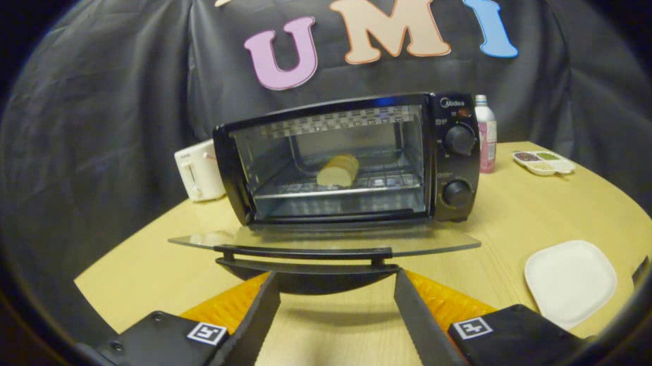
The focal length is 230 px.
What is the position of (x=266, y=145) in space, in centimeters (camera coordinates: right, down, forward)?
(-10.3, -7.5, 38.6)

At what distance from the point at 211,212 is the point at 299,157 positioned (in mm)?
265

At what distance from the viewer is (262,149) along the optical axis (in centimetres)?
37.1

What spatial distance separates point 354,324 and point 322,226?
0.164m

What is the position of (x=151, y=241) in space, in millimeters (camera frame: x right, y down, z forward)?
(-437, 162, 434)

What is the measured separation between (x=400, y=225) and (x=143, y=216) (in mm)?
975

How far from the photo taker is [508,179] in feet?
1.248

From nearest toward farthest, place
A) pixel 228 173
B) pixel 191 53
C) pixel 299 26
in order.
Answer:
1. pixel 228 173
2. pixel 299 26
3. pixel 191 53

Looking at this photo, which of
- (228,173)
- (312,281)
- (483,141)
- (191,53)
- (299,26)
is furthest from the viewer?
(191,53)

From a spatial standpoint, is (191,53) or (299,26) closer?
(299,26)

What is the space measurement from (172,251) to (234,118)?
0.682m

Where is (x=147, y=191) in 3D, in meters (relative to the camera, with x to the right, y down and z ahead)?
(-0.747, 0.036, 0.752)

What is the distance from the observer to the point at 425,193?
27.8 centimetres

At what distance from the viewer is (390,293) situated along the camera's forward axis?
8.40 inches

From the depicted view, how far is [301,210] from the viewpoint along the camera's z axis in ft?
1.126

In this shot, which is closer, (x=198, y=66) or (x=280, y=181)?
(x=280, y=181)

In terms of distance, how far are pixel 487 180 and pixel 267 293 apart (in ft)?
1.559

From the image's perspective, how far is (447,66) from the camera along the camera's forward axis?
0.572 meters

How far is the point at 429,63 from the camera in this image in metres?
0.585

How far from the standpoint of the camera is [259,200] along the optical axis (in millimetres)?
346

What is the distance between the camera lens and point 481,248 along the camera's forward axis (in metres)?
0.237

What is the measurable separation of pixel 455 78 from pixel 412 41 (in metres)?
0.194

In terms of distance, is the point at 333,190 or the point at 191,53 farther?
the point at 191,53
